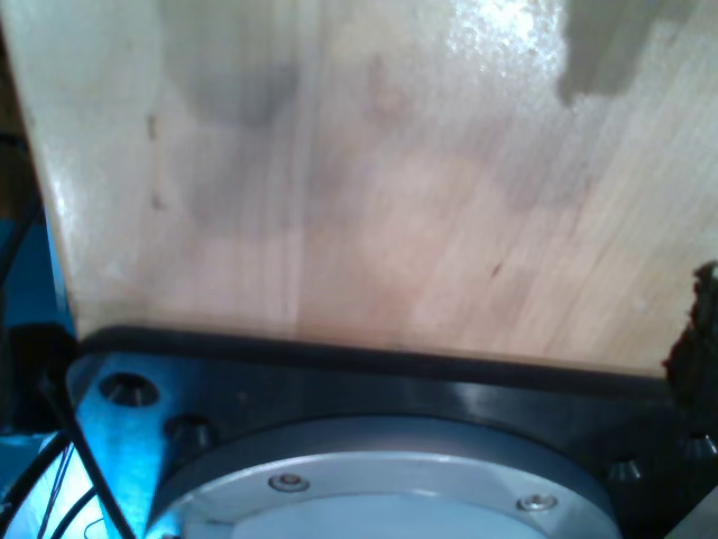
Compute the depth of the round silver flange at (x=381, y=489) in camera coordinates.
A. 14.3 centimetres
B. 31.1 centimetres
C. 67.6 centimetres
A. 14.3 centimetres
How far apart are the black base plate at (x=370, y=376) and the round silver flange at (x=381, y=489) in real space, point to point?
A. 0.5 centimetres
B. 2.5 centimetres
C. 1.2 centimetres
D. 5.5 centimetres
B. 2.5 centimetres
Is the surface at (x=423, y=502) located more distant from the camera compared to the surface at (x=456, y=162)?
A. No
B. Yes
B. Yes
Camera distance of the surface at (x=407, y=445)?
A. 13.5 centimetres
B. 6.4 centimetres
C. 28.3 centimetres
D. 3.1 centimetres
A. 13.5 centimetres
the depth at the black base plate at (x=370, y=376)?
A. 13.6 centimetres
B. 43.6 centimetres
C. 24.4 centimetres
A. 13.6 centimetres
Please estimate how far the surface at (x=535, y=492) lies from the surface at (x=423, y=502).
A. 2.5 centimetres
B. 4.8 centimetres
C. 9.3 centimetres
A. 2.5 centimetres
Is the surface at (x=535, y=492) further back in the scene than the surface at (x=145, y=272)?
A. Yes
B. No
A. Yes
